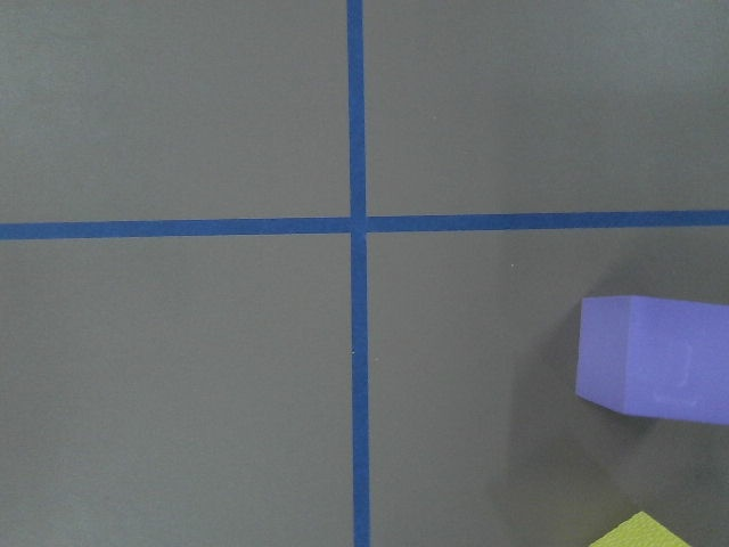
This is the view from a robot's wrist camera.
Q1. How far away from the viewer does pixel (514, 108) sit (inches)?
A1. The camera is 13 in from pixel (514, 108).

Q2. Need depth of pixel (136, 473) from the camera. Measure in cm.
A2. 33 cm.

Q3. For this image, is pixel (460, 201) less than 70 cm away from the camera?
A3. Yes

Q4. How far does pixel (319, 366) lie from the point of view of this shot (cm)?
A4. I'd say 33 cm.

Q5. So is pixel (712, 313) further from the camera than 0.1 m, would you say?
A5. Yes

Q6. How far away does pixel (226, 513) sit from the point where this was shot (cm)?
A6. Depth: 33 cm.

